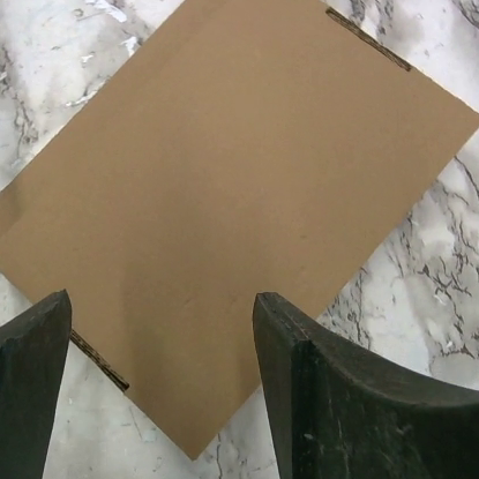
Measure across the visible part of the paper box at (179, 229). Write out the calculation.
Real span: about 19.7 cm
Endpoints: (78, 346), (355, 27)
Span in the image = sqrt((355 - 78)^2 + (346 - 27)^2) = 422 px
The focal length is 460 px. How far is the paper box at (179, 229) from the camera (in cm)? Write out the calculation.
Depth = focal length * real span / span in the image = 460 * 19.7 / 422 = 21.5 cm
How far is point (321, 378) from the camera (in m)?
0.083
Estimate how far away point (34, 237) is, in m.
0.209
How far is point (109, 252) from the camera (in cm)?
20.5
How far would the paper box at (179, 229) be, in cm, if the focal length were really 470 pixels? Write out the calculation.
Depth = focal length * real span / span in the image = 470 * 19.7 / 422 = 21.9 cm
